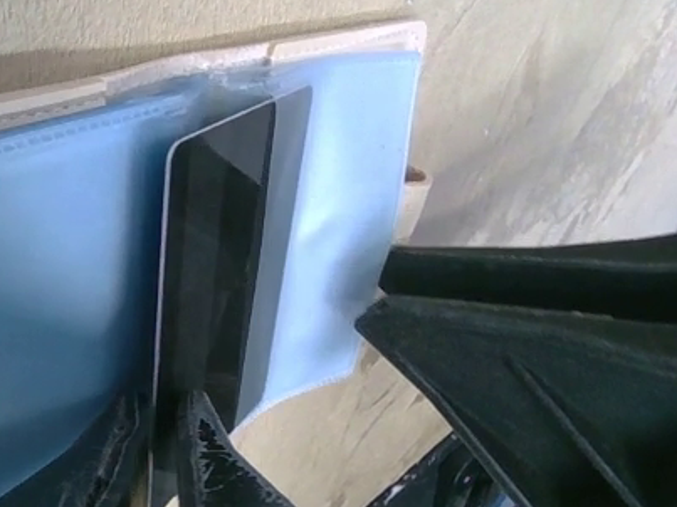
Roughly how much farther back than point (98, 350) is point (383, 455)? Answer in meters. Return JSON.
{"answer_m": 0.187}

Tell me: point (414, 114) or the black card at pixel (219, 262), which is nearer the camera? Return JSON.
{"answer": "black card at pixel (219, 262)"}

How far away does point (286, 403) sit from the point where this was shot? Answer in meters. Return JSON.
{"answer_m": 0.224}

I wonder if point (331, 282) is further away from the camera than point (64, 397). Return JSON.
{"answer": true}

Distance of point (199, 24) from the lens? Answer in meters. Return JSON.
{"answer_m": 0.131}

